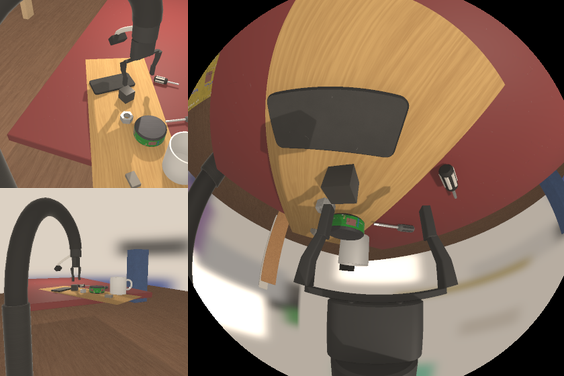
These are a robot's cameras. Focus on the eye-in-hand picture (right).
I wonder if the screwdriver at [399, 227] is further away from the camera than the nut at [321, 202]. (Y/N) Y
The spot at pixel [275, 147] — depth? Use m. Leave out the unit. 0.13
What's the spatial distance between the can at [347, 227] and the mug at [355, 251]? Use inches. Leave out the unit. 5
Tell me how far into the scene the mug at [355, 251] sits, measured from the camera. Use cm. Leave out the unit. 30
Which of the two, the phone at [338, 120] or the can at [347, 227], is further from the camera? can
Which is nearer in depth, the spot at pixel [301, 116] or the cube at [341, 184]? spot at pixel [301, 116]
